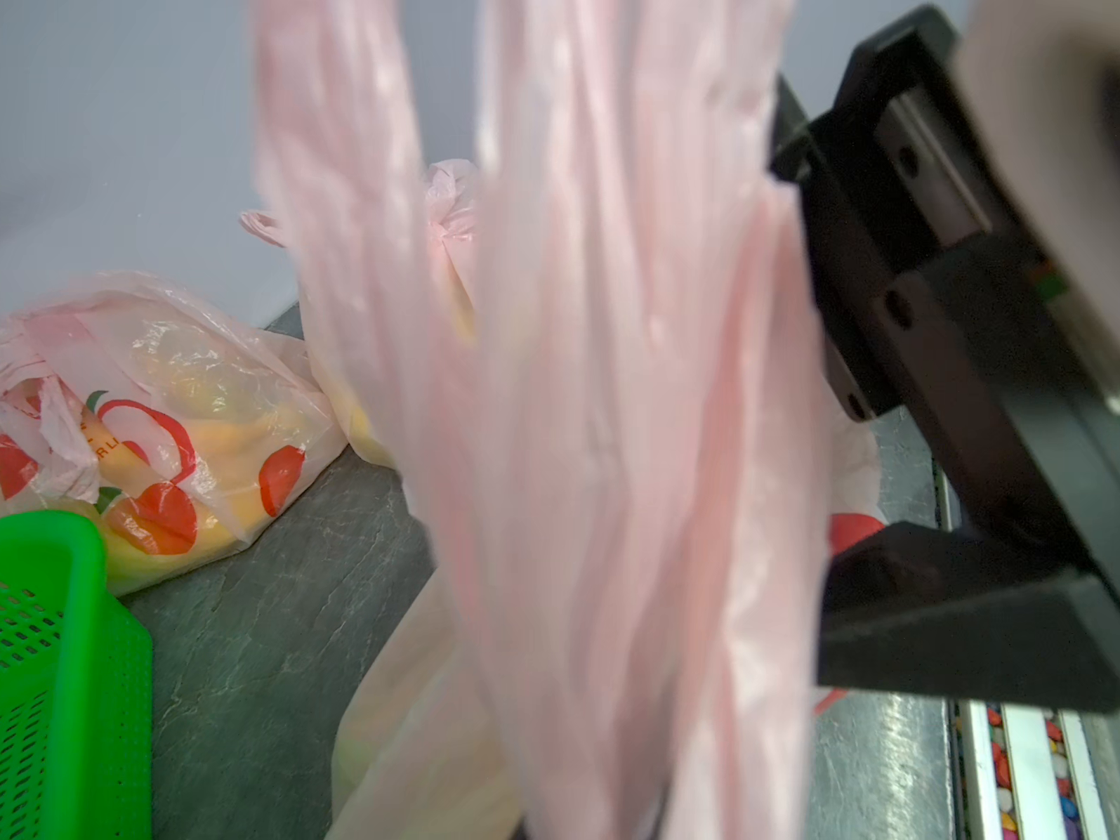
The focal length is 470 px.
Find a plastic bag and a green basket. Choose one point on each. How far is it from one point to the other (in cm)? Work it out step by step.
Plastic bag: pixel (119, 408), depth ≈ 30.8 cm
Green basket: pixel (62, 709), depth ≈ 21.1 cm
Gap in the image plane ≈ 14.9 cm
Depth gap = 30.8 - 21.1 = 9.7 cm
Distance = √(gap in the image plane² + depth gap²) = √(14.9² + 9.7²) = 17.8 cm
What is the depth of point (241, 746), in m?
0.28
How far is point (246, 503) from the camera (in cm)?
33.5
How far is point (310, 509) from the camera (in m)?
0.39
